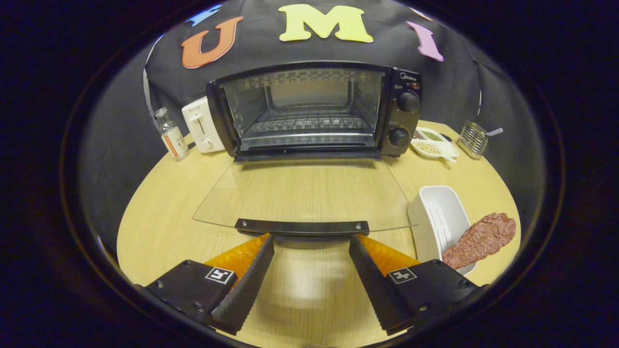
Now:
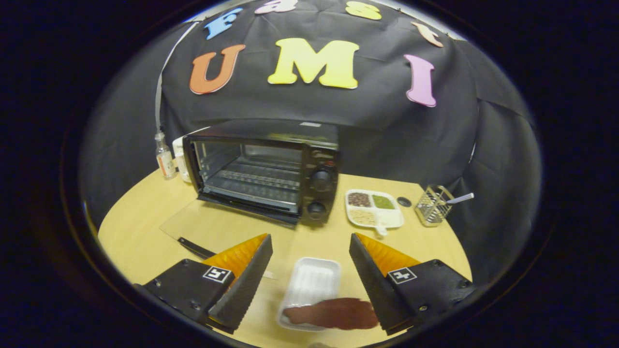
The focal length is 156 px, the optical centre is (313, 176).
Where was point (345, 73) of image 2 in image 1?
[359, 30]
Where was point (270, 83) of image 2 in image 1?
[282, 41]
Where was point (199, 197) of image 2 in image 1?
[236, 159]
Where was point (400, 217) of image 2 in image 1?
[453, 148]
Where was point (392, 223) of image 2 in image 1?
[450, 154]
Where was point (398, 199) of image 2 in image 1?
[441, 135]
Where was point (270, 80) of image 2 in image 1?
[281, 38]
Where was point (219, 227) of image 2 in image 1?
[283, 186]
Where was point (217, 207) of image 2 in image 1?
[263, 166]
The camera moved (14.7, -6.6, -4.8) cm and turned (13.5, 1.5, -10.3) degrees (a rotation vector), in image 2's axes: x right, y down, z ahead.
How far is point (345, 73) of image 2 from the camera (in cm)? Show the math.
Match in image 1: (359, 30)
Lens distortion: too large to triangulate
Depth by eye ≈ 47.5 cm
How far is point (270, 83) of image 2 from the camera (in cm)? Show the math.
Match in image 1: (282, 41)
Lens distortion: too large to triangulate
Depth by eye ≈ 50.7 cm
